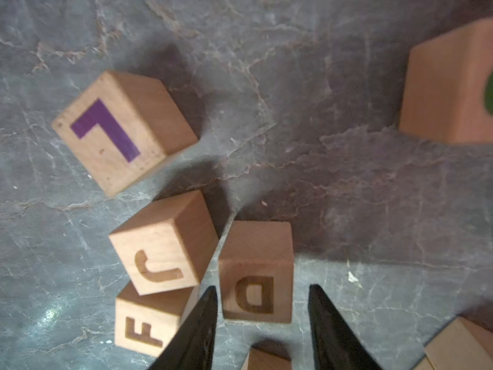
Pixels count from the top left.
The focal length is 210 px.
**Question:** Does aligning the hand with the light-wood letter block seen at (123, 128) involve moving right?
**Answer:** No.

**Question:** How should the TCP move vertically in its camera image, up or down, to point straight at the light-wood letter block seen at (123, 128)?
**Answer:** up

